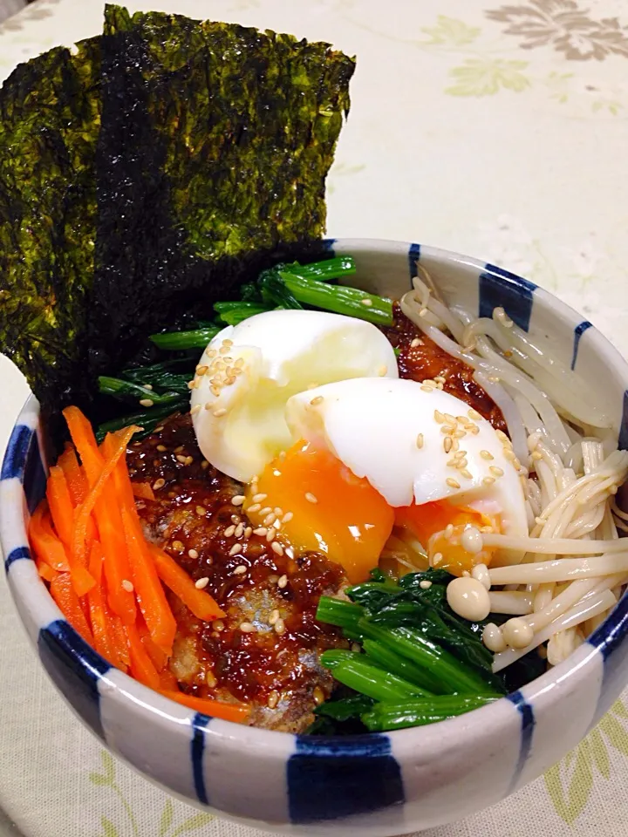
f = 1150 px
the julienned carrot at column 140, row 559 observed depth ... 22.8 cm
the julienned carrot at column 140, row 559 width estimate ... 0.5 cm
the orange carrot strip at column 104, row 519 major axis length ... 5.2 cm
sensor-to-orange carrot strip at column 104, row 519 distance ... 23.2 cm
